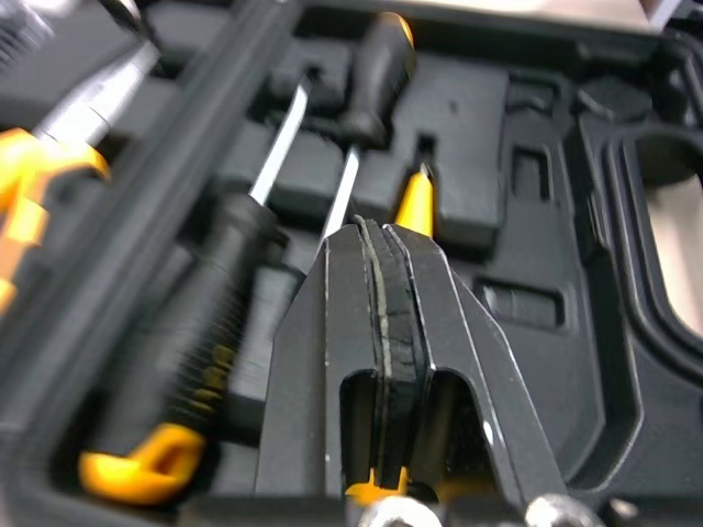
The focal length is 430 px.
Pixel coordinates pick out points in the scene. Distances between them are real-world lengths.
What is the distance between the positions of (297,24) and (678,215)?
0.620 feet

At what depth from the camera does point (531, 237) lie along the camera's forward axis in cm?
15.1

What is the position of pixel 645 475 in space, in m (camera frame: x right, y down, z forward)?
(0.067, 0.049, 0.097)

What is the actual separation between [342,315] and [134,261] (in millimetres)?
90

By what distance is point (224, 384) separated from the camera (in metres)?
0.110

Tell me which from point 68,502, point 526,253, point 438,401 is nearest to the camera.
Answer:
point 438,401

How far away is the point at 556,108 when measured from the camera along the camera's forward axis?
20.1cm

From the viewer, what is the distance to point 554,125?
19.3cm

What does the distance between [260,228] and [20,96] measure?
145mm

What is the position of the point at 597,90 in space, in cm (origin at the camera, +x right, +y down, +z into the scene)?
(11.7, -8.2, 20.3)

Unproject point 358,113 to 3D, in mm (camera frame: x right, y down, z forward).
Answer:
(3, -59, 170)

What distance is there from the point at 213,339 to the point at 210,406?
1.7 centimetres

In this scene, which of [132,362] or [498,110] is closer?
[132,362]

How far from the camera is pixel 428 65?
20.5cm

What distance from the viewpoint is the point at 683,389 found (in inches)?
4.25

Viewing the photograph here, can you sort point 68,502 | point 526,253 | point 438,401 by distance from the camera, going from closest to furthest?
point 438,401 < point 68,502 < point 526,253

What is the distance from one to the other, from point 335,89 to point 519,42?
0.300 ft

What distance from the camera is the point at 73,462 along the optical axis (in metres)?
0.095

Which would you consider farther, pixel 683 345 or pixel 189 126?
pixel 189 126

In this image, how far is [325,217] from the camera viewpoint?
0.152 meters

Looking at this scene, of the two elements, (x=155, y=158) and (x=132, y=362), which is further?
(x=155, y=158)

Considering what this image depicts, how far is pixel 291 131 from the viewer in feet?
0.558

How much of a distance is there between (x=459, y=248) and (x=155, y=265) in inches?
3.81
